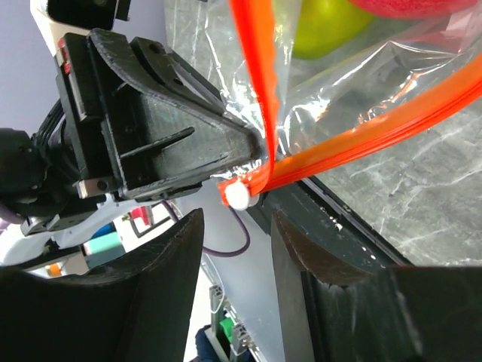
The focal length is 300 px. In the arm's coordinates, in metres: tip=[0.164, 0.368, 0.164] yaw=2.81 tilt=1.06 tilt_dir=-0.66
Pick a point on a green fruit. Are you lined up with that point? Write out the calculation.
Green fruit: pixel (328, 23)
Going straight down, the gripper lands at: (418, 146)
Gap right in the picture ≈ -0.038 m
Gap up in the picture ≈ 0.079 m
Picture right, in the arm's axes = (cos(yaw), sin(yaw)) = (cos(2.81), sin(2.81)) = (-0.946, 0.326)
Picture up, in the arm's axes = (-sin(yaw), cos(yaw)) = (-0.326, -0.946)
Move = gap right · picture right + gap up · picture up = -0.038 · (-0.946, 0.326) + 0.079 · (-0.326, -0.946) = (0.010, -0.087) m
New position = tip + move = (0.164, 0.368) + (0.010, -0.087) = (0.174, 0.281) m
Distance to move = √(0.010² + (-0.087)²) = 0.088 m
Lined up (within 0.02 m)? 0.088 ≥ 0.02, so no
